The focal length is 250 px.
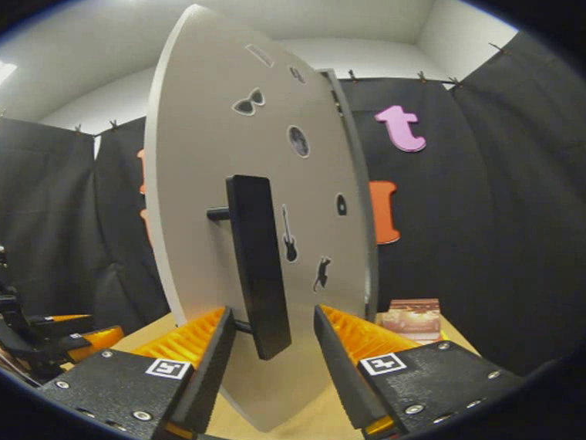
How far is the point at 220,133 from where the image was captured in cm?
15.1

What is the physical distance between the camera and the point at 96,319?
731mm

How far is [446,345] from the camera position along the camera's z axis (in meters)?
0.068

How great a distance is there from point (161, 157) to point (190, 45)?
0.115m

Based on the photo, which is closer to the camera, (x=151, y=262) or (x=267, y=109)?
(x=267, y=109)

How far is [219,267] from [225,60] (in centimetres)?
18.8

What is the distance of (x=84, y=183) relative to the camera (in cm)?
73.8

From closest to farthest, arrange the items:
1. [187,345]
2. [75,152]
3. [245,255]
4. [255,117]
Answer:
[187,345], [245,255], [255,117], [75,152]

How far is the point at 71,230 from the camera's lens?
709 millimetres

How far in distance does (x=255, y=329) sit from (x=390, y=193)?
845 mm

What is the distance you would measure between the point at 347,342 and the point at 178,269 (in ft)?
0.304

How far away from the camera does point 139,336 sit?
72.2 cm

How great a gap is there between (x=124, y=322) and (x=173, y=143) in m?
1.065

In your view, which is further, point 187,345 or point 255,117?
point 255,117

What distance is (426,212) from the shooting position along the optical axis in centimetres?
84.2

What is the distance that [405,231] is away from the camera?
85.5 centimetres

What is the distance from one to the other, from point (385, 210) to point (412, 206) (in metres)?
0.115

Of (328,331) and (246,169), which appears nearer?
(328,331)

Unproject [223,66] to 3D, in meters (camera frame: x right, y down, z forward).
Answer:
(-0.054, -0.144, 0.160)

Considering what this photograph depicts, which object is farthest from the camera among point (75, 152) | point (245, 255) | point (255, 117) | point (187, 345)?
point (75, 152)

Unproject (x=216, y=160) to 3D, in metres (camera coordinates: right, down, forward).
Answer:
(-0.048, -0.043, 0.146)

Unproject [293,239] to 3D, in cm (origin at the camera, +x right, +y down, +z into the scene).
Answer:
(0.1, 1.9, 20.4)

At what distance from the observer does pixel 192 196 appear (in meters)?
0.129
